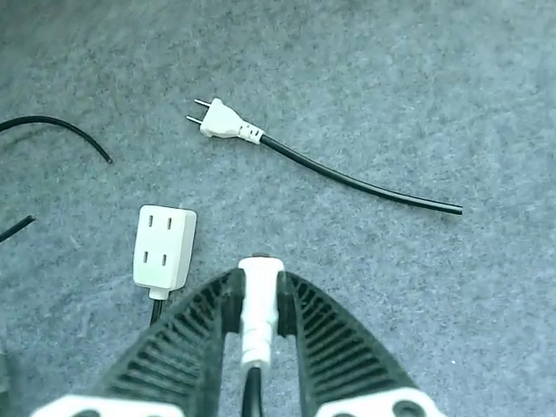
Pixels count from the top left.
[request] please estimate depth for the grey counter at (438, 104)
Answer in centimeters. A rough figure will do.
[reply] 25 cm
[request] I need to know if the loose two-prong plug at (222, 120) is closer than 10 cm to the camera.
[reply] Nope
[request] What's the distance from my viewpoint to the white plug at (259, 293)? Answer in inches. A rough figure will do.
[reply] 5 in
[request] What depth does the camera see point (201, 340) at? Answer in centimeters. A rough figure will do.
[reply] 10 cm
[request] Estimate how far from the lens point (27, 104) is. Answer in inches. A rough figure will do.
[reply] 11 in
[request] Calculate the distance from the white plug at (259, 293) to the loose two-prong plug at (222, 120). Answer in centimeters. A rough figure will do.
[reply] 16 cm
